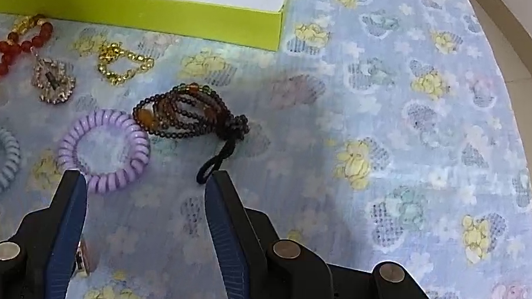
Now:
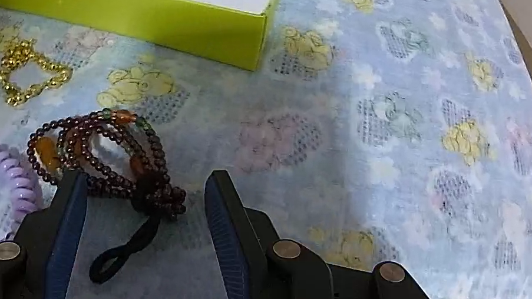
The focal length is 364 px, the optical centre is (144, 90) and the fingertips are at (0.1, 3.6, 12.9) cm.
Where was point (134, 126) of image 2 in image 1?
[202, 93]
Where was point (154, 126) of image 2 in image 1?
[217, 89]
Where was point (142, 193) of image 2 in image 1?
[222, 123]
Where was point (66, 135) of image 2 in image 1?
[158, 105]
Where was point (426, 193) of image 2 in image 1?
[402, 117]
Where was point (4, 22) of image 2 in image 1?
[91, 32]
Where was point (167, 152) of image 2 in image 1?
[228, 103]
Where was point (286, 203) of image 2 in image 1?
[306, 125]
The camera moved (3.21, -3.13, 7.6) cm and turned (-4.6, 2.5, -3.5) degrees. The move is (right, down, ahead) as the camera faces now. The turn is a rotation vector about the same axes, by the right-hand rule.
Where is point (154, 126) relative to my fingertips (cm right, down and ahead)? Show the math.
In image 1: (217, 89)
Lens distortion: small
Corrected for the turn = (217, 89) rotated by (4.6, -2.5, 3.5) degrees = (202, 64)
Parallax in y = 64 − 126 = -62 px
Pixels from centre = 64 − 90 = -26 px
Depth = (focal length × move down − pixels from centre × move ahead) ÷ parallax = (364 × (-3.13) − (-26) × 7.6) ÷ (-62) = (-1139.32 − (-197.6)) ÷ (-62) = -941.72 ÷ (-62) = 15.2 cm
Right of the camera = (x − centre x) × depth ÷ focal length = (154 − 144) × 15.2 ÷ 364 = 0.4 cm
Down from the camera = (y − centre y) × depth ÷ focal length = (126 − 90) × 15.2 ÷ 364 = 1.5 cm
Offset = (right, down, depth) − fingertips = (0.4, 1.5, 15.2) − (0.1, 3.6, 12.9) = (0.3, -2.1, 2.3) cm
Between the fingers? no
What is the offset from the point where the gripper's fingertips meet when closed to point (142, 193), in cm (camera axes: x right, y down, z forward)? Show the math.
In image 1: (222, 123)
Lens distortion: small
Corrected for the turn = (222, 123) rotated by (4.6, -2.5, 3.5) degrees = (204, 98)
Parallax in y = 98 − 193 = -95 px
Pixels from centre = 98 − 90 = 8 px
Depth = (focal length × move down − pixels from centre × move ahead) ÷ parallax = (364 × (-3.13) − 8 × 7.6) ÷ (-95) = (-1139.32 − 60.8) ÷ (-95) = -1200.12 ÷ (-95) = 12.6 cm
Right of the camera = (x − centre x) × depth ÷ focal length = (142 − 144) × 12.6 ÷ 364 = -0.1 cm
Down from the camera = (y − centre y) × depth ÷ focal length = (193 − 90) × 12.6 ÷ 364 = 3.6 cm
Offset = (right, down, depth) − fingertips = (-0.1, 3.6, 12.6) − (0.1, 3.6, 12.9) = (-0.2, 0.0, -0.3) cm
Between the fingers? yes
